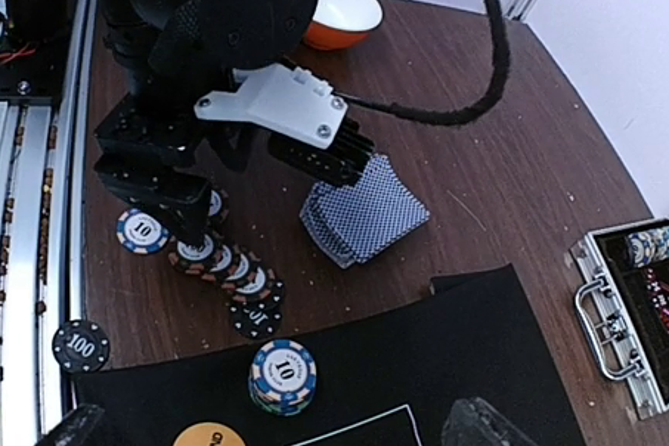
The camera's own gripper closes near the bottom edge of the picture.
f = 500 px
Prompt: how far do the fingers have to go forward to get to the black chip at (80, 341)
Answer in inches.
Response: 6.6 in along the approach axis.

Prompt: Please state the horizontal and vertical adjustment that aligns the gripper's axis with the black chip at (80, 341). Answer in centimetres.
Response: You'd move 12.8 cm to the left and 13.9 cm down.

